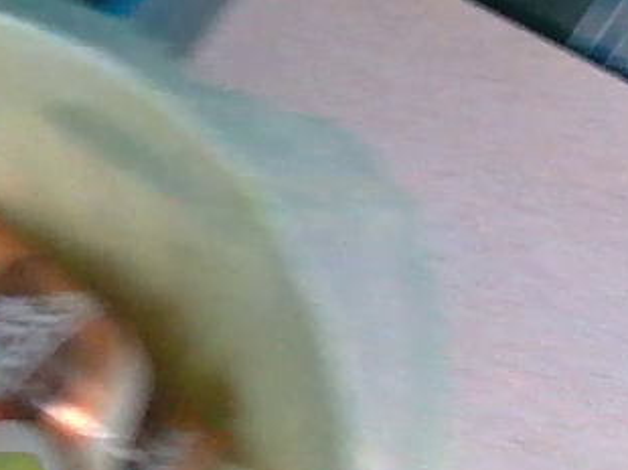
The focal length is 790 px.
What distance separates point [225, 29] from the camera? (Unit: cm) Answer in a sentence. The distance from the camera to point [225, 29] is 59.1 centimetres.
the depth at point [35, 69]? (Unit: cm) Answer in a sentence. Relative to the camera, point [35, 69] sits at a depth of 23.2 centimetres.
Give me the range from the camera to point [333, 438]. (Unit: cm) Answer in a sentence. The camera is separated from point [333, 438] by 19.5 centimetres.
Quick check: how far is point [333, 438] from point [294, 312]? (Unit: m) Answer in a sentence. A string stretched from point [333, 438] to point [294, 312] would measure 0.034 metres.
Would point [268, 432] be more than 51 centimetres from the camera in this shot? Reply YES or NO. NO
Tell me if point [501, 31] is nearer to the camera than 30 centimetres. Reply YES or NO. NO
